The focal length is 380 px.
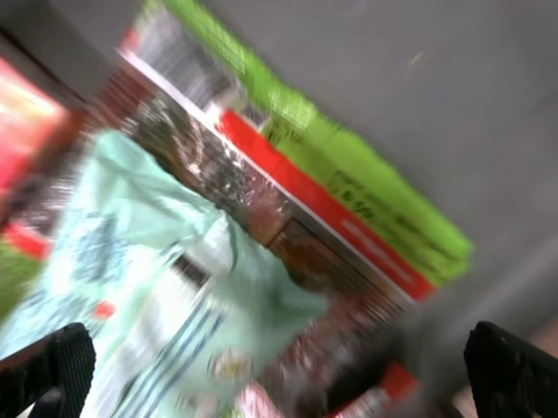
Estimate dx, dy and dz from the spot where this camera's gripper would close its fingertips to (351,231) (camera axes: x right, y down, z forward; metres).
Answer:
(0.024, -0.027, 0.029)

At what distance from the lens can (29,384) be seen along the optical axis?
0.07 m

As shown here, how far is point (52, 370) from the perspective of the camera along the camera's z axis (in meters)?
0.08

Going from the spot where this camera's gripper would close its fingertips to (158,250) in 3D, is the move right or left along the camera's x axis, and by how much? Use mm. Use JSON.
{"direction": "left", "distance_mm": 38}

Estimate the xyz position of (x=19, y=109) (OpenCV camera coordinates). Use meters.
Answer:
(-0.081, -0.031, 0.117)

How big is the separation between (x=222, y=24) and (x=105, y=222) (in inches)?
3.23

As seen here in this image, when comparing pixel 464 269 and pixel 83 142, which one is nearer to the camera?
pixel 83 142

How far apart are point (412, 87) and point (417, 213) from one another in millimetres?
48

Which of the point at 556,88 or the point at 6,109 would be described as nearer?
the point at 6,109

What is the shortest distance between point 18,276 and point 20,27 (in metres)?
0.09

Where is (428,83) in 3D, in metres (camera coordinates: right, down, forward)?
(0.056, -0.047, 0.141)

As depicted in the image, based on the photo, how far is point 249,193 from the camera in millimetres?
121

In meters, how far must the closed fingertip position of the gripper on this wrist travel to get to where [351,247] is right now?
0.04

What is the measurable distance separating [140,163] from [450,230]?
113 mm

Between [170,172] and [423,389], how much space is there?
127mm

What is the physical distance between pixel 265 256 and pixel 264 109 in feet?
0.16

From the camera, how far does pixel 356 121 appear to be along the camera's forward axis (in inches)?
5.63

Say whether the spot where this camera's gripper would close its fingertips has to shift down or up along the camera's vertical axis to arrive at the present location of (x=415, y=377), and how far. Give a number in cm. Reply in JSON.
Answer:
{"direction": "down", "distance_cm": 3.4}

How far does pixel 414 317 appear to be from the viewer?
0.15m

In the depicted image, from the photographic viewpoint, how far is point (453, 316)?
150mm

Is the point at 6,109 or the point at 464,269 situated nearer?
the point at 6,109

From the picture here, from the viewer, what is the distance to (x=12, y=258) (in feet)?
0.45

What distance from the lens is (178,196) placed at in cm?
12.2

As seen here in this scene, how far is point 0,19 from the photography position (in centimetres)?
14.1

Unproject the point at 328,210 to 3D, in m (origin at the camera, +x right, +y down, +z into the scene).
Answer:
(0.016, 0.001, 0.122)
